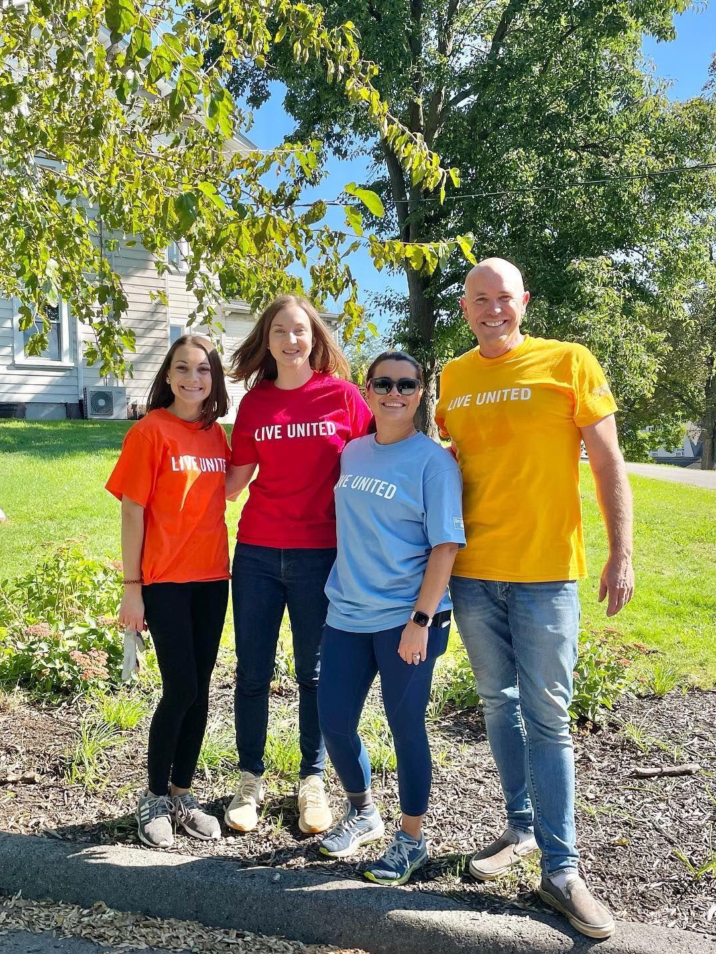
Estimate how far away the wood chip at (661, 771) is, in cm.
350.0
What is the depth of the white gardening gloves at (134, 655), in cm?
307.0
